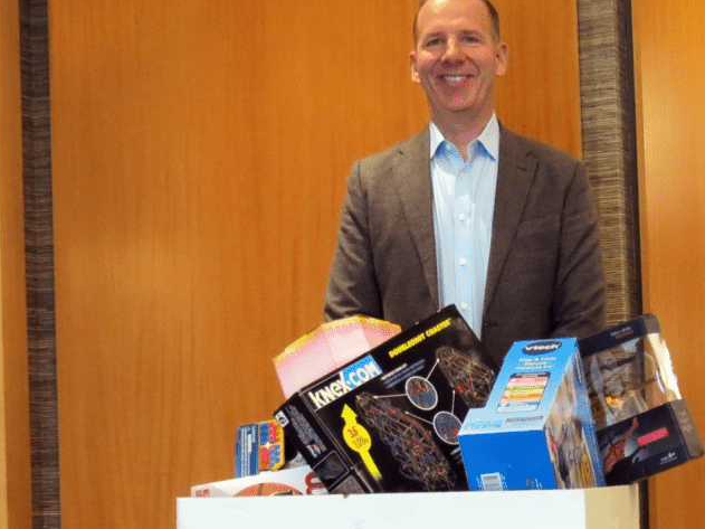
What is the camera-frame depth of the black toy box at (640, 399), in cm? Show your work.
Edge pixels: (606, 330), (657, 473)
True size across the view ≈ 18.4 cm
Apparent size = √((657 - 606)² + (473 - 330)²) = 152 px
Focal length ≈ 1440 px
Distance from the camera = focal length · true size / apparent size = 1440 · 18.4 / 152 = 174.3 cm
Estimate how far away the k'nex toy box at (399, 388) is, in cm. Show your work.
Edge pixels: (316, 473), (495, 370)
True size across the view ≈ 23.3 cm
Apparent size = √((495 - 316)² + (473 - 370)²) = 207 px
Distance from the camera = focal length · true size / apparent size = 1440 · 23.3 / 207 = 162.1 cm
